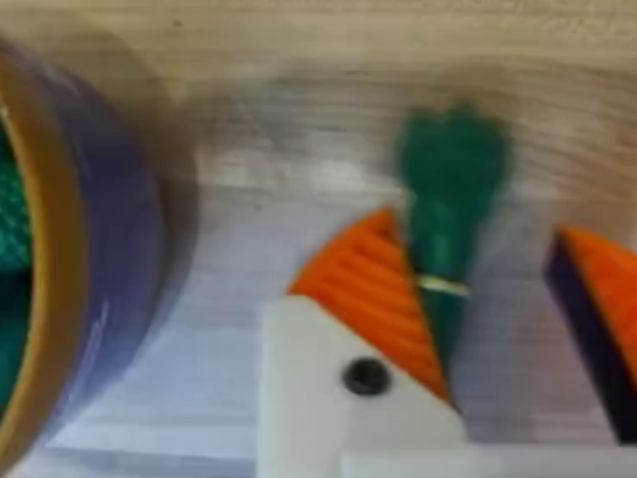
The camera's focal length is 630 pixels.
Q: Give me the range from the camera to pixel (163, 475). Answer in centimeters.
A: 21.7 centimeters
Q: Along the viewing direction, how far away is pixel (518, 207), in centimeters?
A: 20.1 centimeters
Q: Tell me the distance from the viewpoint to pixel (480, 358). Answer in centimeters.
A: 20.3 centimeters
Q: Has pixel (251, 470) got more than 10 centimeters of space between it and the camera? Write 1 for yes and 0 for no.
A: 1
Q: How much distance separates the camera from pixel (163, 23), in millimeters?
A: 214 millimeters
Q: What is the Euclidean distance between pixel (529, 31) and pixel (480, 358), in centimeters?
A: 10.7 centimeters
